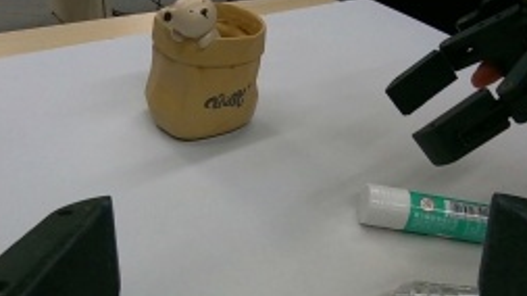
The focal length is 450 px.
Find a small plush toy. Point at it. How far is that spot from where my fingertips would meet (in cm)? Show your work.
Where the fingertips would meet: at (302, 215), depth ~ 11.4 cm
Small plush toy: at (188, 15), depth ~ 26.8 cm
Ahead = object depth - fingertip depth = 26.8 - 11.4 = 15.4 cm
Right of the fingertips ~ -5.5 cm
Down from the fingertips ~ -10.8 cm
Straight-line distance = sqrt(ahead**2 + right**2 + down**2) = sqrt(15.4**2 + (-5.5)**2 + (-10.8)**2) = 19.6 cm
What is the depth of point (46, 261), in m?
0.070
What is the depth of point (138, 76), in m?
0.394
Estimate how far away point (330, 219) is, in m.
0.290
